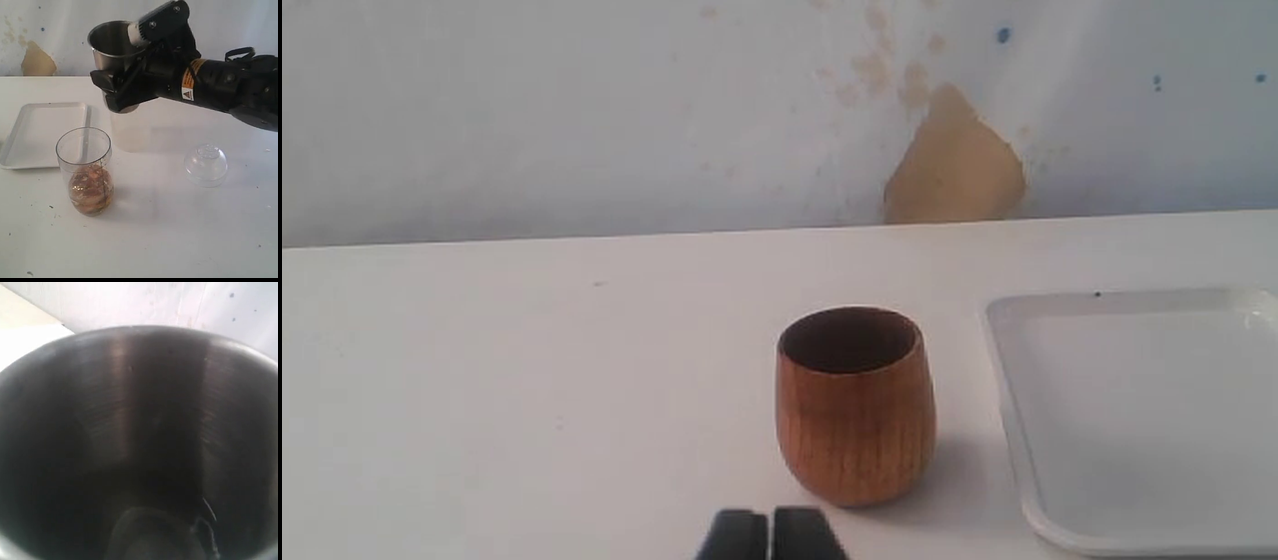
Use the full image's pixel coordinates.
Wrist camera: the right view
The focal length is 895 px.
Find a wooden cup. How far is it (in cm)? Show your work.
Pixel: (855, 406)
Opposite edges: (777, 407), (933, 407)
Size in pixels = 933 - 777 = 156 px
Physical size: about 7.2 cm
Distance = focal length * physical size / size in pixels = 895 * 7.2 / 156 = 41.3 cm
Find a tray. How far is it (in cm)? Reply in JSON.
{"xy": [1168, 416], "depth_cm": 45.6}
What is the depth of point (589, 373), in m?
0.566
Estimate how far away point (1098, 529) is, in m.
0.387
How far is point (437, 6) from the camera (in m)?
0.751
